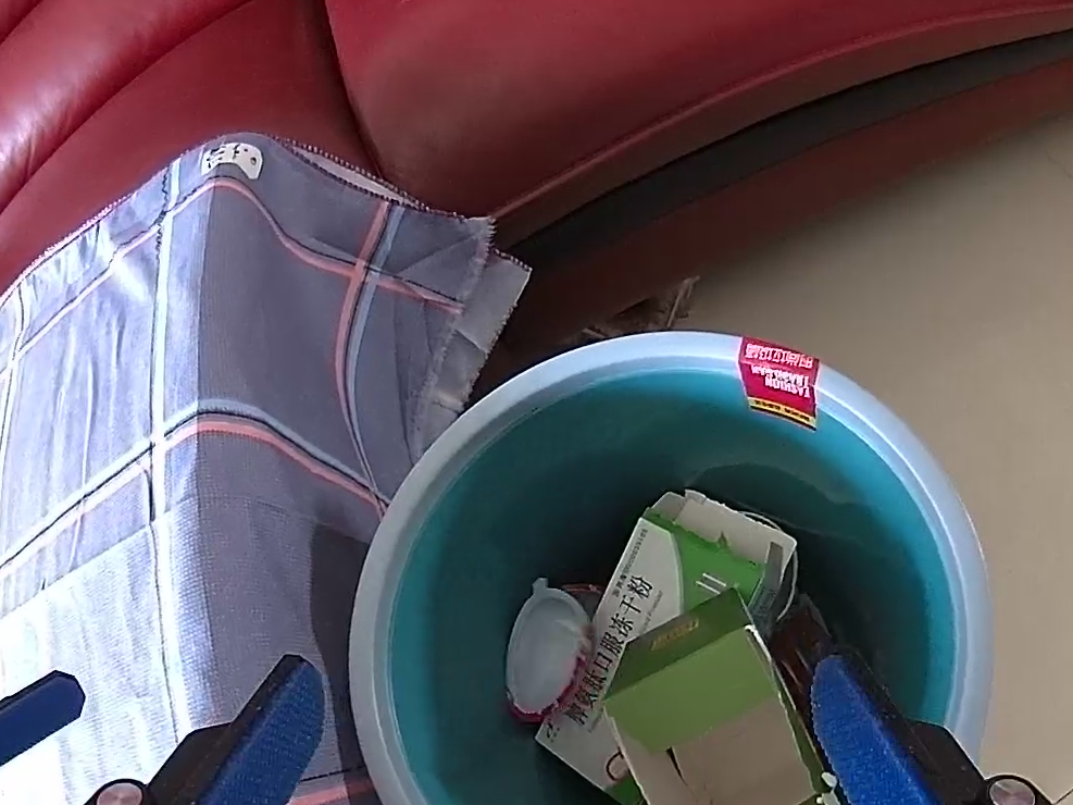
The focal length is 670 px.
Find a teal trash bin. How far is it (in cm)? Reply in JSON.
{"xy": [372, 608], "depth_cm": 24.9}
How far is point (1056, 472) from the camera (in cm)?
57.1
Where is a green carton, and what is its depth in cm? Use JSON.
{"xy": [706, 691], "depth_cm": 21.8}
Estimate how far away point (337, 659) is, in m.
0.257
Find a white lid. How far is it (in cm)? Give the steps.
Location: (545, 653)
Edges: (513, 708), (573, 597)
Apparent size = √((573 - 513)² + (708 - 597)²) = 126 px
Physical size ≈ 7.1 cm
Depth = focal length × physical size / apparent size = 670 × 7.1 / 126 = 37.8 cm
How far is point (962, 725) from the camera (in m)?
0.179
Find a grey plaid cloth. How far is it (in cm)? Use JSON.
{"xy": [145, 453], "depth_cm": 24.7}
